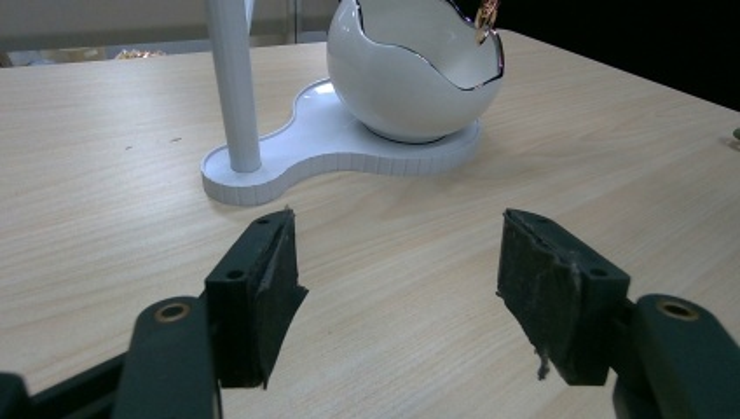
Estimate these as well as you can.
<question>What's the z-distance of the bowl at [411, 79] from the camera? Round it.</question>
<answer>24 centimetres</answer>
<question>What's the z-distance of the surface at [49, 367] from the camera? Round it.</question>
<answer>15 centimetres</answer>
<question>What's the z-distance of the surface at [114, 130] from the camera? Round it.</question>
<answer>30 centimetres</answer>
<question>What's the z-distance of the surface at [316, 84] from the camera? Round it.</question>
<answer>38 centimetres</answer>
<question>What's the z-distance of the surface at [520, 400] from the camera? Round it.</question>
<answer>16 centimetres</answer>
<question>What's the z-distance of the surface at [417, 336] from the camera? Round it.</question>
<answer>18 centimetres</answer>
